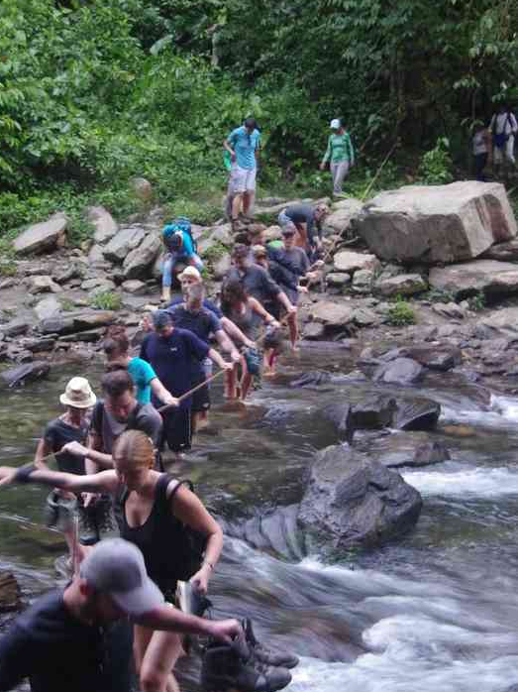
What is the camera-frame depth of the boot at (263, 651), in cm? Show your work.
Opposite edges: (242, 619), (298, 664)
True size across the view ≈ 23.7 cm
Apparent size = √((298 − 242)² + (664 − 619)²) = 72 px
Focal length ≈ 1350 px
Distance = focal length × true size / apparent size = 1350 × 23.7 / 72 = 444.4 cm
